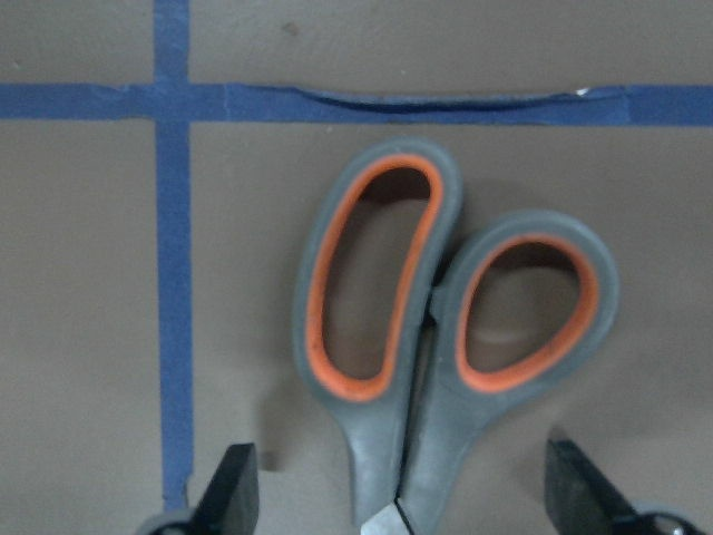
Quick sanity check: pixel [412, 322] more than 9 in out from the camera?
No.
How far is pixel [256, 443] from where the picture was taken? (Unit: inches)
It's 5.9 in away.
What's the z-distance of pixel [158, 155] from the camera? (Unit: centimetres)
Close to 14.3 cm.
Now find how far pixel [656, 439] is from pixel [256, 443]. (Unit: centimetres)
About 11.0 cm apart.
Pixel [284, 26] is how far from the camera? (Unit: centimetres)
The depth is 13.5 cm.
